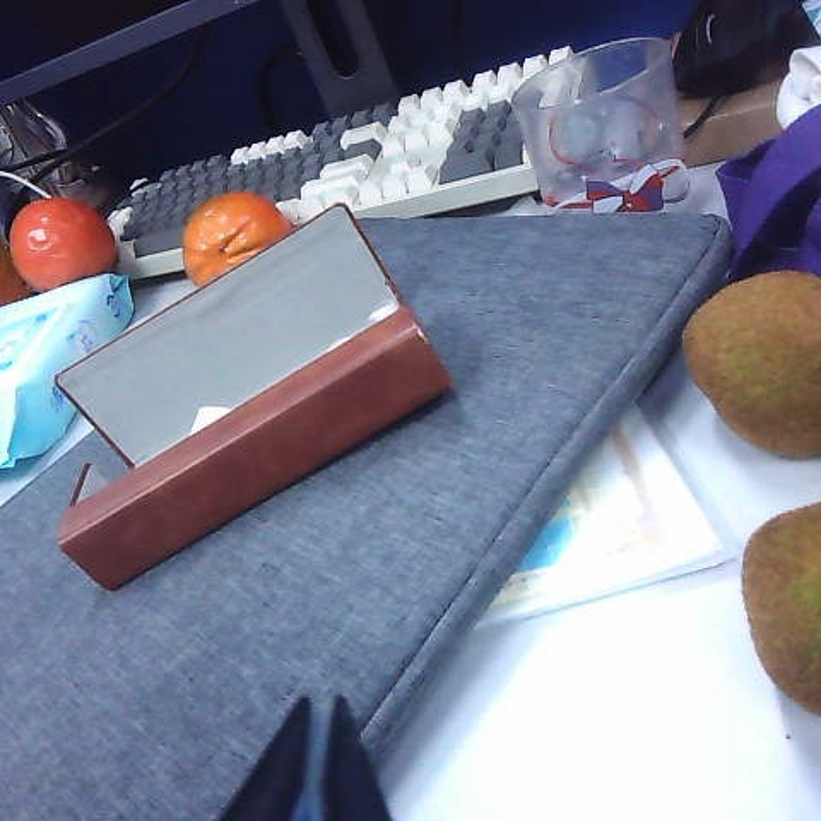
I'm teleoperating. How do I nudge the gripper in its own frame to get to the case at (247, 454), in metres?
Left 0.050 meters, down 0.088 meters, forward 0.179 meters.

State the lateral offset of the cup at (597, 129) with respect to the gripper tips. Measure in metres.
Right 0.101 meters.

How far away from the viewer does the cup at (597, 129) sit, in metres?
0.376 meters.

